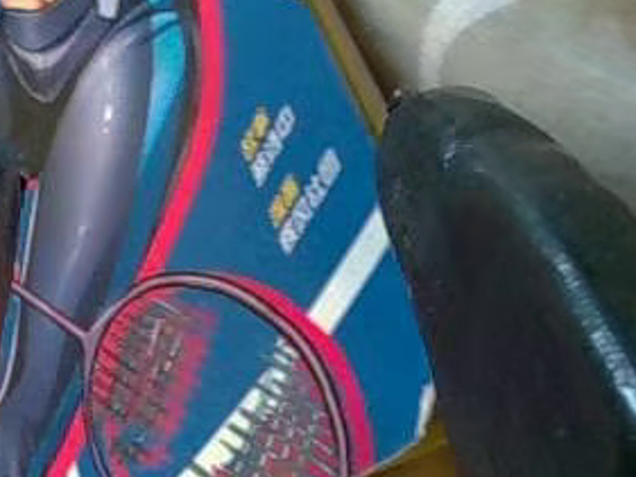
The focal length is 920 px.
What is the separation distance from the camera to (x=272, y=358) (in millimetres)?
126

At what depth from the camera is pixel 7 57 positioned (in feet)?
0.54

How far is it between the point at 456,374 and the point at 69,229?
7.9 centimetres

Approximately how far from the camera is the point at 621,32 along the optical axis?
0.11m

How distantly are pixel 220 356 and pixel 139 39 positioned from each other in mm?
53

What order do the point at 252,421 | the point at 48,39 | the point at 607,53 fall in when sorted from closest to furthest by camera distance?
1. the point at 607,53
2. the point at 252,421
3. the point at 48,39

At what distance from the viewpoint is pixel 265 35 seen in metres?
0.13

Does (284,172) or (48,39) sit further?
(48,39)

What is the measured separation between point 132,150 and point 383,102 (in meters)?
0.04

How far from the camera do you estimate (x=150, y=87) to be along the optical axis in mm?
140

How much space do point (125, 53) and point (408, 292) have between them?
0.216 ft

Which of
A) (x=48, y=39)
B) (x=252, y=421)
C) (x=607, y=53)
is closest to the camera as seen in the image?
(x=607, y=53)

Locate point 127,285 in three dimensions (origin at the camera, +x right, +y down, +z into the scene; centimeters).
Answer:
(-3.1, 0.8, 14.2)

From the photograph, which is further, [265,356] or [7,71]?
[7,71]

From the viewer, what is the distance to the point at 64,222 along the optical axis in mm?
149

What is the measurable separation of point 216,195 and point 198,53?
0.074 feet

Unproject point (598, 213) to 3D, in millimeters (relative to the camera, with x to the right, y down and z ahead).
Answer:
(22, -2, 75)

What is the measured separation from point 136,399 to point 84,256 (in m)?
0.03

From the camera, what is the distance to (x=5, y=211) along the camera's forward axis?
9.1 centimetres

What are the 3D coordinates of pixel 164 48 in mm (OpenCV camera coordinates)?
(-25, -30, 139)

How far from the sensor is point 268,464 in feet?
0.42

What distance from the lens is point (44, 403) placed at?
0.15 metres

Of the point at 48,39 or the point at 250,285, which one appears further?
the point at 48,39
